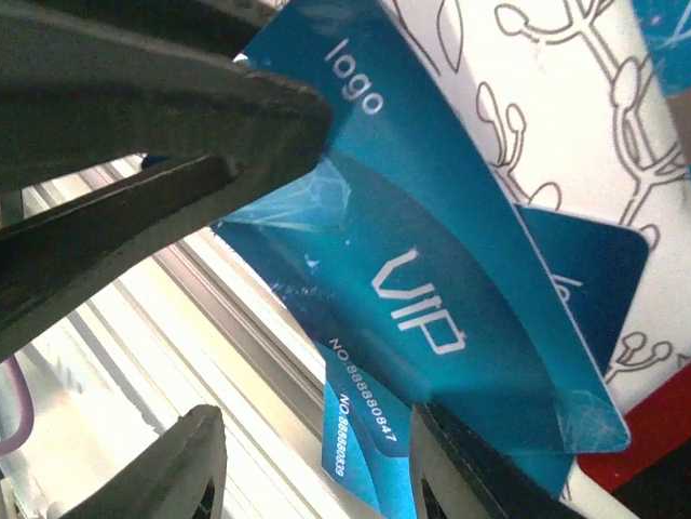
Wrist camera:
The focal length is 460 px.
Which is closer to the camera if you compare pixel (194, 316) and pixel (436, 358)?

pixel (436, 358)

Pixel (84, 307) nearer to the lens than pixel (475, 181)? True or false?

False

how far away is pixel (150, 263) from the camera in this shot
[inches] Just the number.

5.9

Tell me the distance from the camera to pixel (534, 467). [inches] Just the number.

3.3

How far is pixel (497, 448) from where the picture was taken? [inches] Just the number.

3.5

If I drew a straight line from pixel (497, 448) to pixel (150, 263), how long would it be? [inches] Just the number.

4.6

